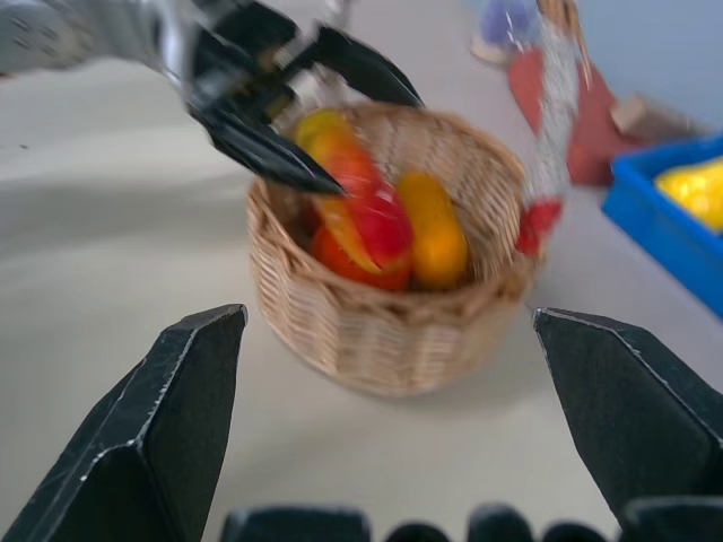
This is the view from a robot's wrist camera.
Which is nearest the camera out of pixel (x=702, y=225) and the elongated yellow-and-red fruit at (x=358, y=209)?
A) pixel (x=702, y=225)
B) the elongated yellow-and-red fruit at (x=358, y=209)
Answer: B) the elongated yellow-and-red fruit at (x=358, y=209)
Which is nearest the camera out of pixel (x=633, y=410) and pixel (x=467, y=341)?
A) pixel (x=467, y=341)
B) pixel (x=633, y=410)
Answer: B) pixel (x=633, y=410)
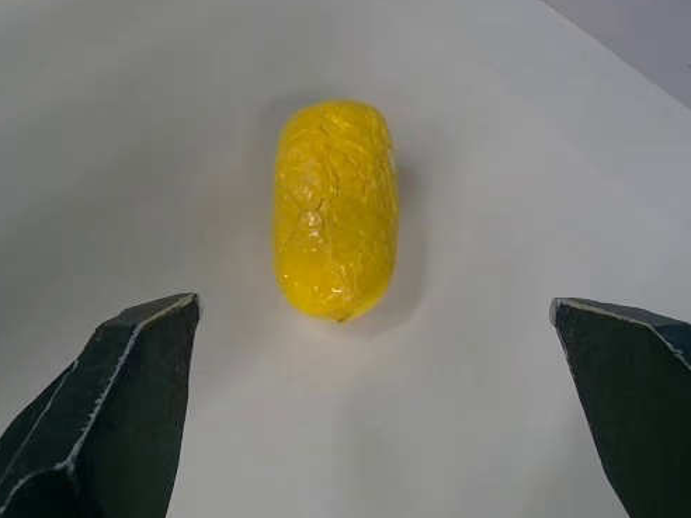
Which is nearest the camera out of the small plain yellow oval fruit at (x=333, y=209) and pixel (x=152, y=38)?
A) pixel (x=152, y=38)
B) the small plain yellow oval fruit at (x=333, y=209)
Answer: B) the small plain yellow oval fruit at (x=333, y=209)
Which is nearest the camera out of pixel (x=452, y=7) and pixel (x=433, y=329)?
A) pixel (x=452, y=7)
B) pixel (x=433, y=329)
Answer: B) pixel (x=433, y=329)
